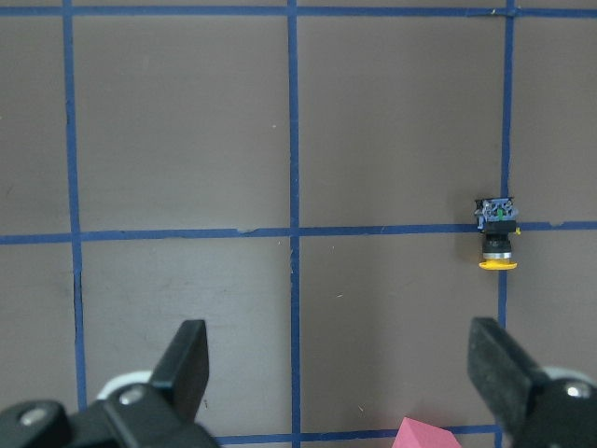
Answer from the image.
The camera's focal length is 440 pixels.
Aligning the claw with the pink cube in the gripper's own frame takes 0.100m right and 0.250m down.
